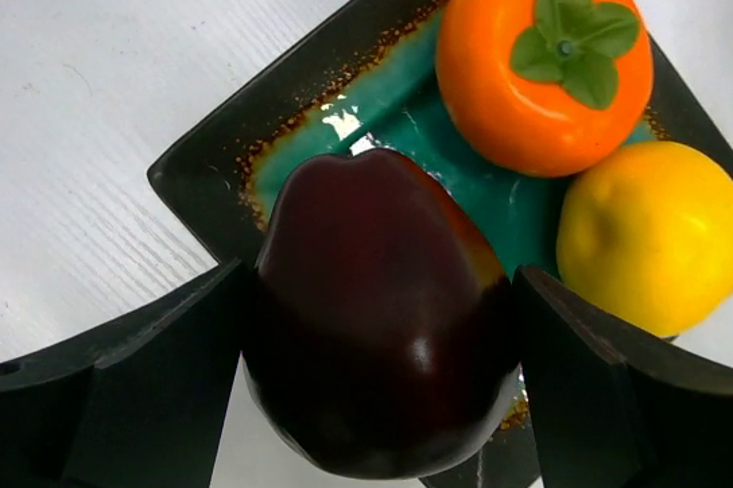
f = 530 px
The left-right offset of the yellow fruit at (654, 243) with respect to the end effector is 0.095 m right.
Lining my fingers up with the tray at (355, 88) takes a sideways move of 0.014 m left.
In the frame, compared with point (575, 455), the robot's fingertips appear higher.
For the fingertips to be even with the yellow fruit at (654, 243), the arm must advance 0.029 m.
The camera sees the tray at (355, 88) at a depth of 0.217 m.
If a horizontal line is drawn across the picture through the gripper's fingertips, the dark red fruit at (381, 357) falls below it.
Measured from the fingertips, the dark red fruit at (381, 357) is 0.038 m away.
